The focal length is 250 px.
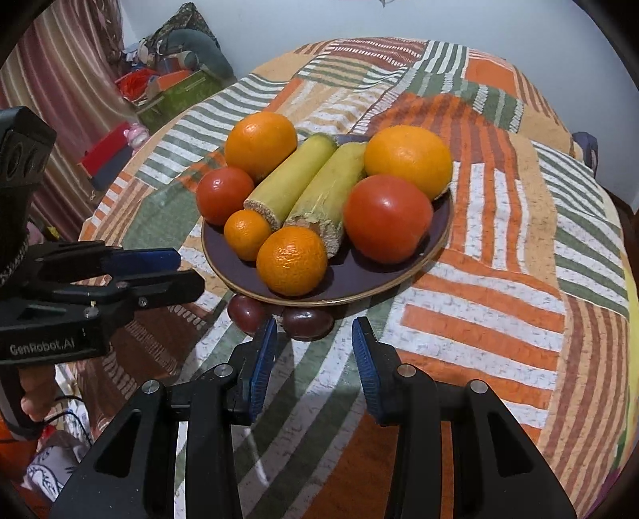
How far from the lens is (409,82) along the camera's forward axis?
303 millimetres

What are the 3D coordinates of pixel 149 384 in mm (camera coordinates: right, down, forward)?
(-55, 40, 63)

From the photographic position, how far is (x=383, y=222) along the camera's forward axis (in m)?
0.113

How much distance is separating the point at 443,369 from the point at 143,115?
1.793 metres

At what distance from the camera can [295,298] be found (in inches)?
5.04

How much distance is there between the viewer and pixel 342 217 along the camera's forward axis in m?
0.140

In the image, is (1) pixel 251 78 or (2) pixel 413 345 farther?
(1) pixel 251 78

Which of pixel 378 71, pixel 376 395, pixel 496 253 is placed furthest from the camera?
pixel 378 71

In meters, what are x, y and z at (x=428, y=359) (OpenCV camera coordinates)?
(0.059, 0.048, 0.109)

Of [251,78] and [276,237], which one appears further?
[251,78]

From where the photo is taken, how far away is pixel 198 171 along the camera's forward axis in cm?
24.9

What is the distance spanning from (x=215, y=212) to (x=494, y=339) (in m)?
0.196

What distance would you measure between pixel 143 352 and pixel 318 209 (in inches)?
6.13

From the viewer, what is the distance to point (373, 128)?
0.243 metres

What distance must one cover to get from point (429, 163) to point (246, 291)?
133 millimetres

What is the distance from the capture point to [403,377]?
72mm

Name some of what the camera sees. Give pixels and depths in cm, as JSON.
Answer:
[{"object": "dark purple plate", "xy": [360, 280], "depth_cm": 13.2}]

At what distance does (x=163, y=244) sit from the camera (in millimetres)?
205
